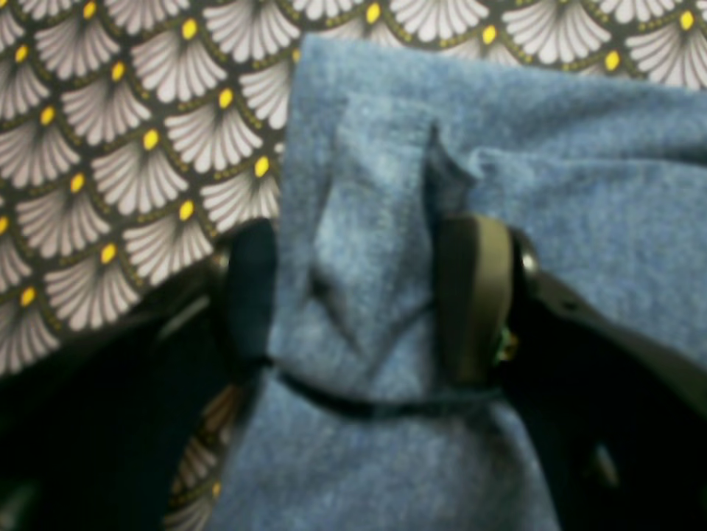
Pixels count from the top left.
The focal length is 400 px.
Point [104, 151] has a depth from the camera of 142 millimeters.
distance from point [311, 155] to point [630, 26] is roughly 112 millimeters
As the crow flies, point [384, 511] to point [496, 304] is 58 millimeters.
